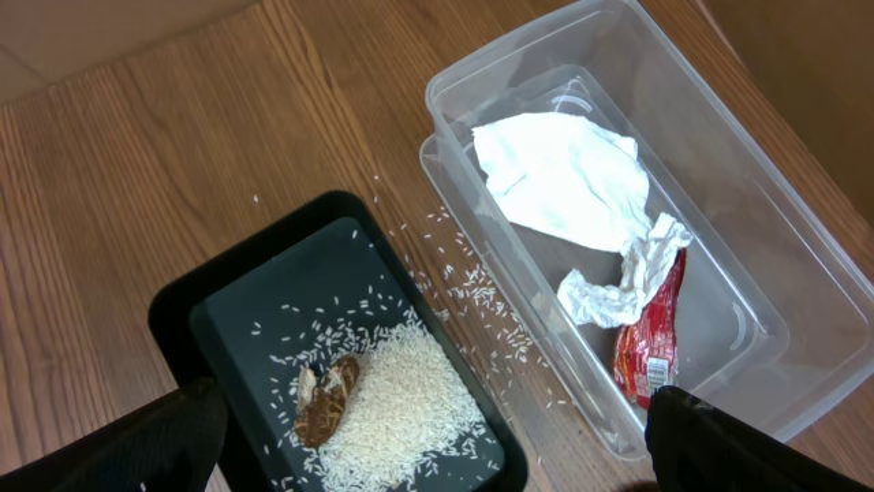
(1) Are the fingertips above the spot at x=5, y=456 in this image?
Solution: Yes.
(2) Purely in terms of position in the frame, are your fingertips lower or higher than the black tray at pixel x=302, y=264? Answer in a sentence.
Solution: The fingertips are lower in the frame.
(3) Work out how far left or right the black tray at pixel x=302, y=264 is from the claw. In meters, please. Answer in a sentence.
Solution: Lining my fingers up with the black tray at pixel x=302, y=264 takes a sideways move of 0.118 meters to the left.
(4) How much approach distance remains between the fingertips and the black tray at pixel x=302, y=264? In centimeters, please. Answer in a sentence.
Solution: For the fingertips to be even with the black tray at pixel x=302, y=264, the arm must advance 26.8 centimeters.
